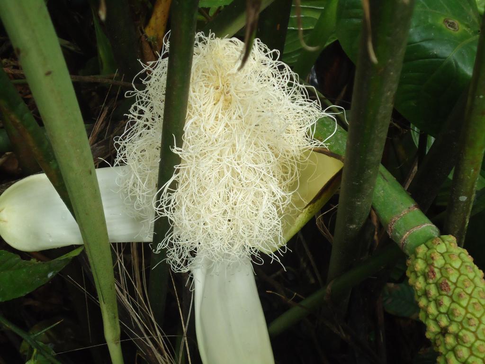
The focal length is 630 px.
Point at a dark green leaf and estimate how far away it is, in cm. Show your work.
Location: (400, 300)
Edge pixels: (385, 286), (417, 317)
Apparent size = √((417 − 385)² + (317 − 286)²) = 45 px
Real size ≈ 3.0 cm
Depth = focal length × real size ÷ apparent size = 630 × 3.0 ÷ 45 = 42.0 cm
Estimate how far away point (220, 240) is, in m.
0.351
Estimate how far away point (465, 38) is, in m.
0.359
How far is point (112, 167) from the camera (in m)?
0.365
